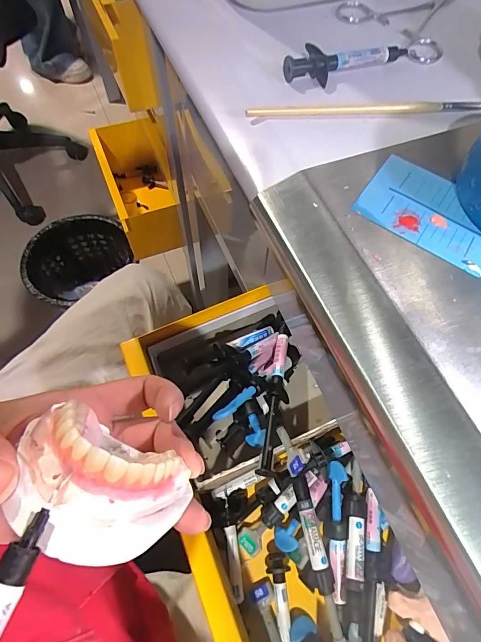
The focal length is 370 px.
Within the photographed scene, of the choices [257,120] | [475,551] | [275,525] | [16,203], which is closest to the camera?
[475,551]

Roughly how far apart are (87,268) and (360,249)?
1.000m

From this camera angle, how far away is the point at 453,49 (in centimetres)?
28.6

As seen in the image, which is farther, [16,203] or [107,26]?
[16,203]

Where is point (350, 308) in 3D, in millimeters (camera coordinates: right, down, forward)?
(56, -6, 183)

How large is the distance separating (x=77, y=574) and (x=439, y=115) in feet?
1.389

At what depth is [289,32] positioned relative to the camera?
1.062ft

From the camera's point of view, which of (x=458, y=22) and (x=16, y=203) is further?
(x=16, y=203)

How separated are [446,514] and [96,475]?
0.138 meters

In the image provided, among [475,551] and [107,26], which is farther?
[107,26]

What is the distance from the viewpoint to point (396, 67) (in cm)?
27.5

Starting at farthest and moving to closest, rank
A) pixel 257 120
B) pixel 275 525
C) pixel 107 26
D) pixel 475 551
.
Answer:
1. pixel 107 26
2. pixel 275 525
3. pixel 257 120
4. pixel 475 551

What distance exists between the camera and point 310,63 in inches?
10.00

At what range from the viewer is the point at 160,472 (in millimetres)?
148

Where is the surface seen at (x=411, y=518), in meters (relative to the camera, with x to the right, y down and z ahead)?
(0.133, 0.153, 0.278)

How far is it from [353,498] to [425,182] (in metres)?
0.234

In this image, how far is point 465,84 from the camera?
0.884ft

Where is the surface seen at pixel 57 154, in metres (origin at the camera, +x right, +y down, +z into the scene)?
(-0.651, -0.594, 1.339)

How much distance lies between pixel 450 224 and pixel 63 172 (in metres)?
1.453

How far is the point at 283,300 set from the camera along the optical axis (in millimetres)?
358

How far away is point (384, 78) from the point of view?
0.900 ft

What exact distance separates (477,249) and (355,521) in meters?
0.212

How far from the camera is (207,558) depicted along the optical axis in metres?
0.250
